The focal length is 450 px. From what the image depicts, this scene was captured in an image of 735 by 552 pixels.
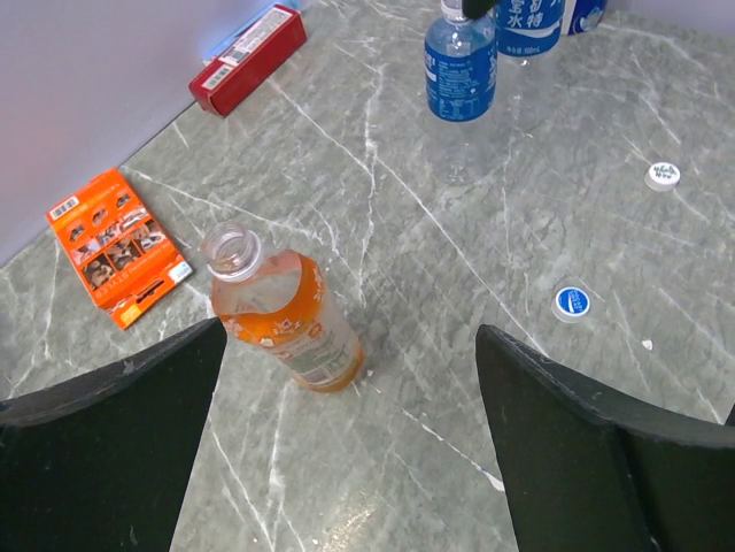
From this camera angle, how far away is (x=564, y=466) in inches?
3.47

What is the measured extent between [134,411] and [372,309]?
13.81 inches

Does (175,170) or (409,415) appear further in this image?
(175,170)

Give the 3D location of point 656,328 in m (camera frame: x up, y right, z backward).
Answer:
(-0.044, 0.256, -0.393)

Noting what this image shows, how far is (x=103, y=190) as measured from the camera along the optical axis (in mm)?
543

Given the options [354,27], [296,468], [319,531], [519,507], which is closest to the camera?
[519,507]

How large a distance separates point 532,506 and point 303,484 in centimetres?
30.9

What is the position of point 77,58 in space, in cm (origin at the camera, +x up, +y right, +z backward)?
(25.5, -33.4, -51.4)

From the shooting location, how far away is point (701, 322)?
38.9 cm

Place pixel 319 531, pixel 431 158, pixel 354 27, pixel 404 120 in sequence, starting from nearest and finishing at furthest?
pixel 319 531 → pixel 431 158 → pixel 404 120 → pixel 354 27

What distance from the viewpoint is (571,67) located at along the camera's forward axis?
1.838ft

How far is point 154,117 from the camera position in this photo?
24.54 inches

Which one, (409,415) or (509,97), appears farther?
(509,97)

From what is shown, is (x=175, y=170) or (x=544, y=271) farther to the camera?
(x=175, y=170)

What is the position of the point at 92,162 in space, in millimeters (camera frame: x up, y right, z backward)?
(153, -361, -588)

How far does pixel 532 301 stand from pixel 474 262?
67 mm

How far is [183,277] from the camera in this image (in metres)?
0.484

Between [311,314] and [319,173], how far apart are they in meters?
0.303

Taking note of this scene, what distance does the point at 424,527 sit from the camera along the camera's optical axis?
0.348 meters

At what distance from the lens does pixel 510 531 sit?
33.8cm

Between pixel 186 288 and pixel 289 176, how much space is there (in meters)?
0.177

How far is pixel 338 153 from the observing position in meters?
0.548

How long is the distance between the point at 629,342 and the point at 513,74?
14.40 inches
